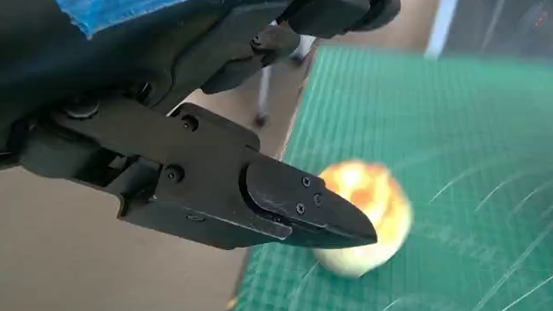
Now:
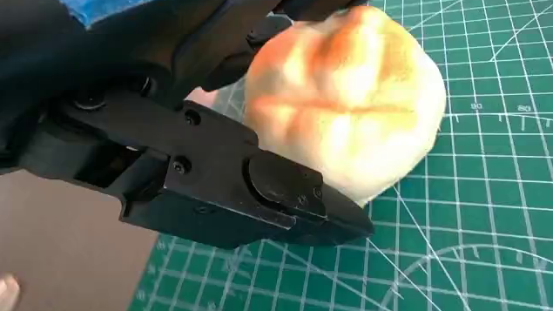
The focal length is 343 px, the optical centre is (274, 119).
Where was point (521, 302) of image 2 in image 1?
out of view
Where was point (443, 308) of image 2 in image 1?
out of view
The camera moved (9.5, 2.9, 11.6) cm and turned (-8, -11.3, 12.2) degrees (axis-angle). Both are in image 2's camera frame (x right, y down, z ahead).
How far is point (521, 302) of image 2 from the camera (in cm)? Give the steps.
Match in image 1: out of view, so can't triangulate
Depth by eye ≈ 9.4 cm
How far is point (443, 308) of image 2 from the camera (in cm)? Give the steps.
Match in image 1: out of view, so can't triangulate
Depth by eye ≈ 9.9 cm
